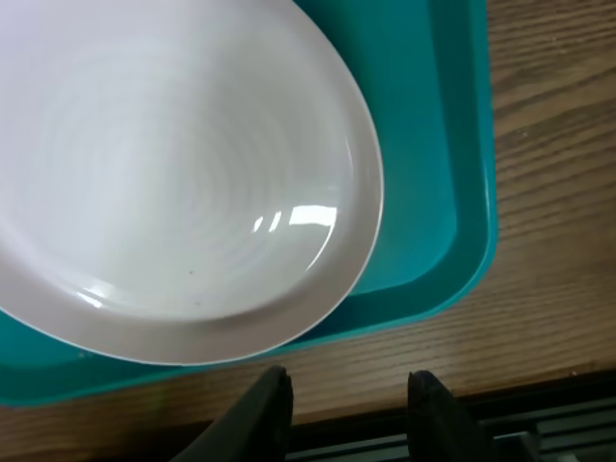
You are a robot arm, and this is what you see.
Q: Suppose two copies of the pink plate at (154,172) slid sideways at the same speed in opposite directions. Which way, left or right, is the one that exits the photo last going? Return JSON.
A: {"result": "right"}
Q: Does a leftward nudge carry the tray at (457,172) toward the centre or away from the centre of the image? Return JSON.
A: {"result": "toward the centre"}
